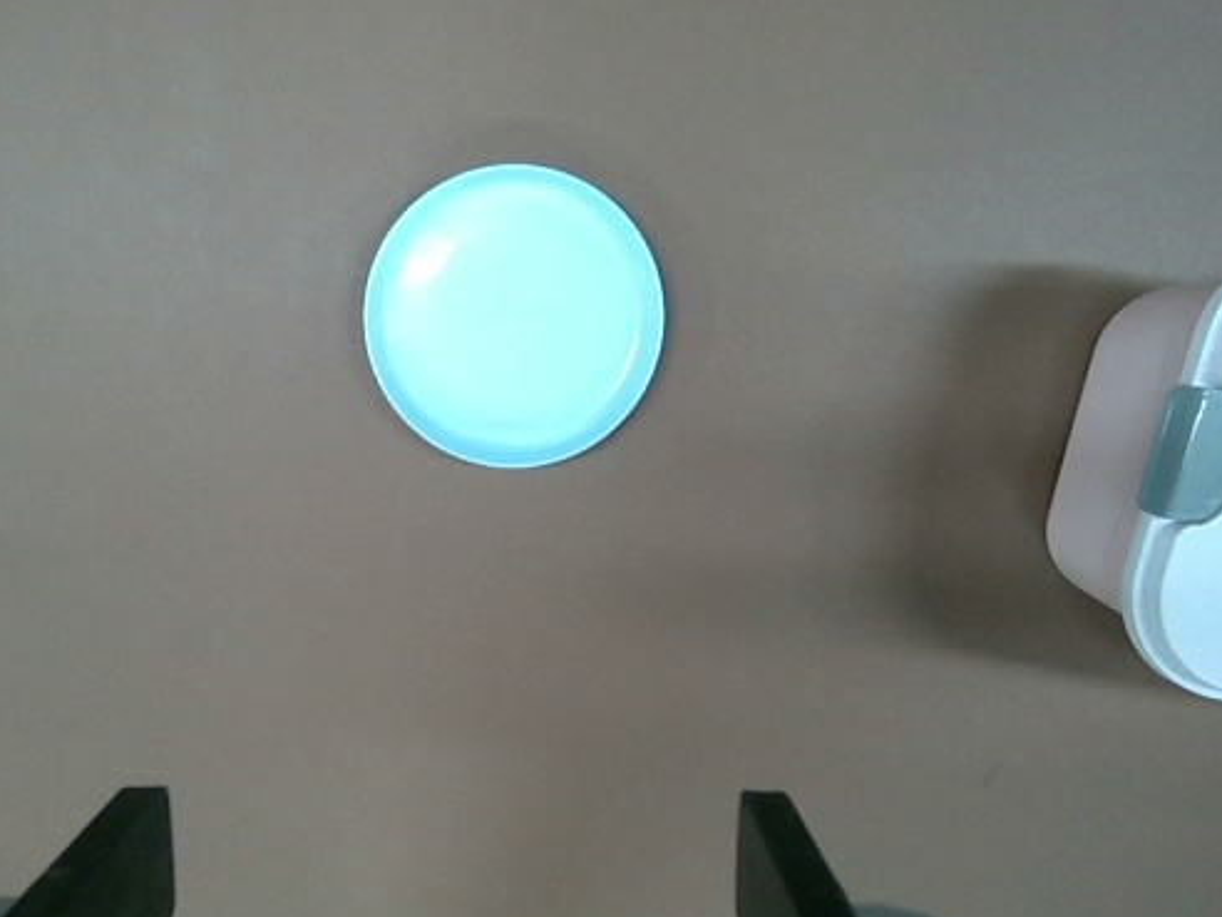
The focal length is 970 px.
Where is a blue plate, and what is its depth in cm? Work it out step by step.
Position in the image: (515, 314)
Edge pixels: (515, 165), (515, 465)
Span in the image = 465 - 165 = 300 px
Real span: about 18.4 cm
Distance from the camera = focal length * real span / span in the image = 970 * 18.4 / 300 = 59.5 cm
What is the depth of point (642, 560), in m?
0.636
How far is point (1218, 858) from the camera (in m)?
0.662
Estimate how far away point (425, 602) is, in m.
0.643
